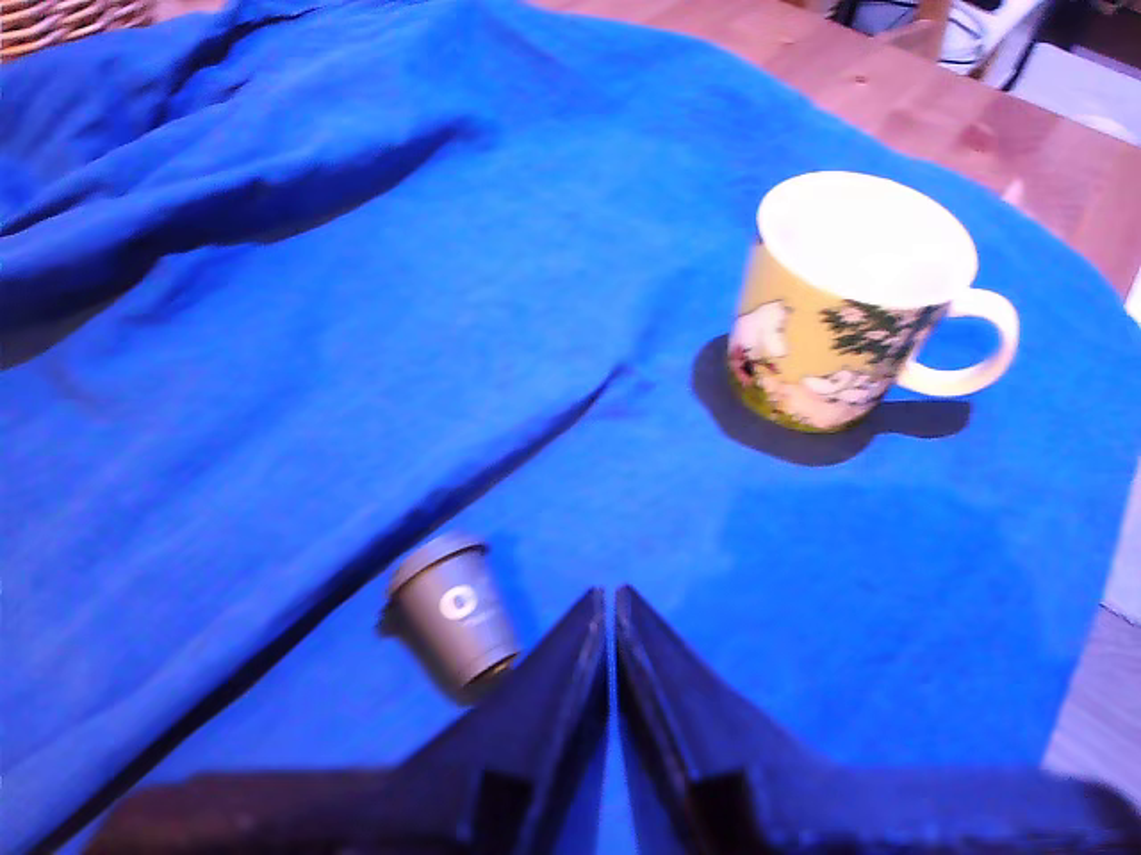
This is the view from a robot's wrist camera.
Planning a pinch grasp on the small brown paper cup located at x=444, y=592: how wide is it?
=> 2.9 cm.
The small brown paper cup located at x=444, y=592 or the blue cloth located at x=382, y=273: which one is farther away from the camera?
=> The blue cloth.
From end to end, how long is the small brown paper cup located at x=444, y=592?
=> 4.3 cm.
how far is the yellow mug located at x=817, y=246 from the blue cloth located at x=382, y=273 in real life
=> 19.4 cm.
